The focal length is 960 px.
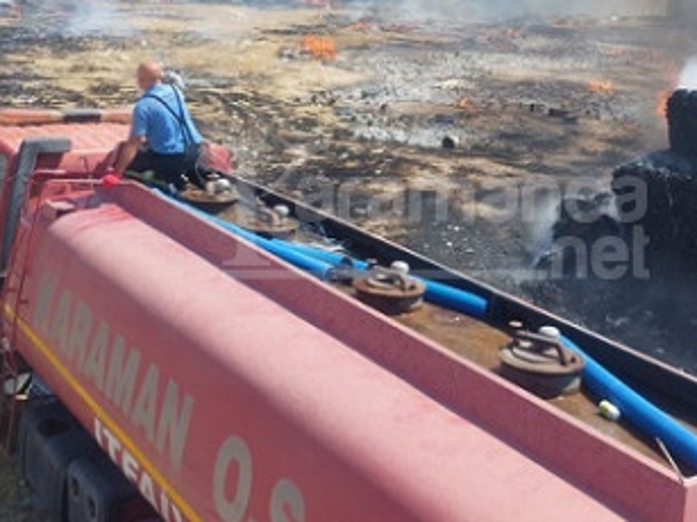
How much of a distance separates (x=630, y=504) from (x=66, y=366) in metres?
3.67

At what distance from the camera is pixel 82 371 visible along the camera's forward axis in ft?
17.6

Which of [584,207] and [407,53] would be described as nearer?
[584,207]

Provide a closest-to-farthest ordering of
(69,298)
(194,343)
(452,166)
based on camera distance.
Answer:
(194,343), (69,298), (452,166)

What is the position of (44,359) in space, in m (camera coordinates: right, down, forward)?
(-1.81, 0.59, 5.95)

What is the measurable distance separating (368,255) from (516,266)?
19.3 ft

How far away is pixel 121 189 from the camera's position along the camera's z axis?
20.2 ft

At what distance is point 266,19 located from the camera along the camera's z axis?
3901 cm

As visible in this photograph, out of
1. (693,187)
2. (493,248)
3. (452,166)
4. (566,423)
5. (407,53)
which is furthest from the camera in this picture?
(407,53)

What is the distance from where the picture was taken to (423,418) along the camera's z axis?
3.42m

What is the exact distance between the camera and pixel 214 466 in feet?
13.3

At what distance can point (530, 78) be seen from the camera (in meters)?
27.3

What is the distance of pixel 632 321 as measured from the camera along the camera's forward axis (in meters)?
10.0

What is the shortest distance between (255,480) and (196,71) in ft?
76.2

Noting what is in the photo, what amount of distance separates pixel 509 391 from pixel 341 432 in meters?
0.63

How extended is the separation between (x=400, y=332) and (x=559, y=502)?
1118mm

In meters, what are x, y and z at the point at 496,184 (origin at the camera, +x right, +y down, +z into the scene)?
(2.42, -1.24, 15.50)

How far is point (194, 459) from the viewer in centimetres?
421

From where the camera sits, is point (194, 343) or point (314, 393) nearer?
point (314, 393)

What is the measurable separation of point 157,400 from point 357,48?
27.8 m

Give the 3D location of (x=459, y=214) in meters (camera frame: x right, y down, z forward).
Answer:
(1.63, -0.68, 13.88)

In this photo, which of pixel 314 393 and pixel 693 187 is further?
pixel 693 187

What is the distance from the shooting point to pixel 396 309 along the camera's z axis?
4.71m
